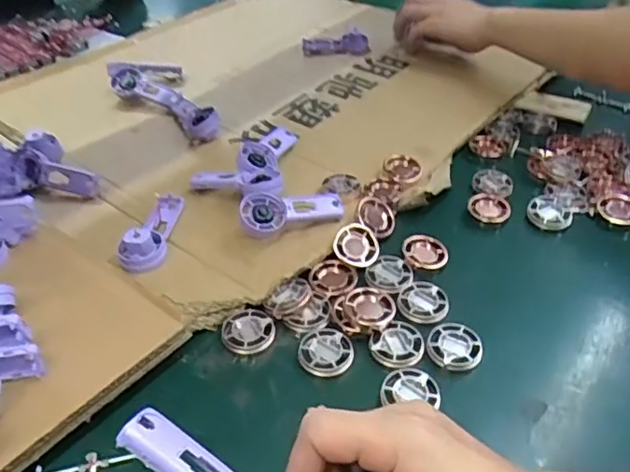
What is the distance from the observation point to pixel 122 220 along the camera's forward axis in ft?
1.79

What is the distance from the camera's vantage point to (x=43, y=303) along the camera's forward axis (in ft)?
1.50

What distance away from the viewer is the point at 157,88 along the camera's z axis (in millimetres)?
703

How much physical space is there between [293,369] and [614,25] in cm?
42.1

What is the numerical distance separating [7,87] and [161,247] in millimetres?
427

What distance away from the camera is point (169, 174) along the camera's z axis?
2.001 ft

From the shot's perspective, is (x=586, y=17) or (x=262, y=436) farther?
(x=586, y=17)

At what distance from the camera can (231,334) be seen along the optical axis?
44.1 cm

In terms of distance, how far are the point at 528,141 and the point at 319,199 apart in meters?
0.27

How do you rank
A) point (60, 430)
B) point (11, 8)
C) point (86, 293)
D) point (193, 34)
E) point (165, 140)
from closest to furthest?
1. point (60, 430)
2. point (86, 293)
3. point (165, 140)
4. point (193, 34)
5. point (11, 8)

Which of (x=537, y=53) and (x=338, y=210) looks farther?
(x=537, y=53)

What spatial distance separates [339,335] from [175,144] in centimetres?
32.9

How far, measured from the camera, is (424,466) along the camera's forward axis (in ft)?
0.80

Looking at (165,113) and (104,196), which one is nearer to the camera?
(104,196)

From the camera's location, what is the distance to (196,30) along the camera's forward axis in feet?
2.98

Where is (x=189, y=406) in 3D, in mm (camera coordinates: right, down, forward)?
(-86, 116, 402)

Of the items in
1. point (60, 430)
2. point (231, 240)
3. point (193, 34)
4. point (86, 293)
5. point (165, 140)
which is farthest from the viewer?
point (193, 34)

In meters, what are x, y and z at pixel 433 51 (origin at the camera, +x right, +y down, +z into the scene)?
(0.158, -0.246, 0.777)

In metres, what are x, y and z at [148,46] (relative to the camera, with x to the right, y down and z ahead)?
(-0.243, -0.278, 0.864)

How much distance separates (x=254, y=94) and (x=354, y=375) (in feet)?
1.50

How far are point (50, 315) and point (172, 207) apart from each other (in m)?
0.15

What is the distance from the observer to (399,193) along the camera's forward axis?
55.9 cm

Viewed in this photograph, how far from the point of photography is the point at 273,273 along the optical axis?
484 mm
